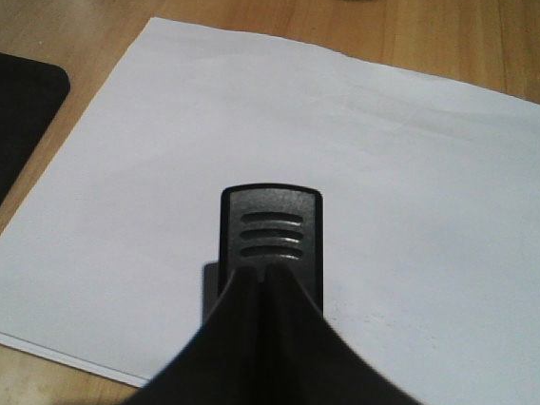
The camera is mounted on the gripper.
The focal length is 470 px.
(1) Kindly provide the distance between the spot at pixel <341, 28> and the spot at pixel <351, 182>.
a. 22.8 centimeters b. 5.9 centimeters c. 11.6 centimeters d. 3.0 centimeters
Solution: c.
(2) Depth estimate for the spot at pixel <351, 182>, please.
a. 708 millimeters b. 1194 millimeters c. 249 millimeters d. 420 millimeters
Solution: c.
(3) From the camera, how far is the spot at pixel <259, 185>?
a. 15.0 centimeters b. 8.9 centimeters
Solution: a.
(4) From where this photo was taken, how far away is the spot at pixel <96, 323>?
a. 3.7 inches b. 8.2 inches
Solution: b.
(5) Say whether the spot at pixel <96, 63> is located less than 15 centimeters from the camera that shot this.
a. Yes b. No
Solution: b.
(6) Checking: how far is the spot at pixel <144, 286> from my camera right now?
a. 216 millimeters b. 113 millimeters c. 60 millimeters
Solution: a.
